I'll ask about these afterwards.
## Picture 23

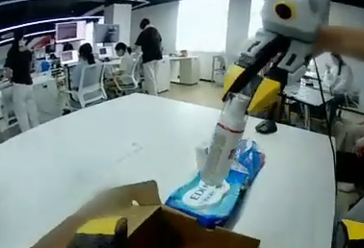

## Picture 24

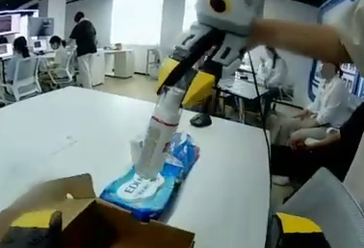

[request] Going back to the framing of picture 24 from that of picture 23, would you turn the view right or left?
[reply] Right
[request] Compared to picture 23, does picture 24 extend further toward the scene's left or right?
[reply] Right
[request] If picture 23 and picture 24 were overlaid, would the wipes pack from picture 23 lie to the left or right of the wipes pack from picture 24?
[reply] Right
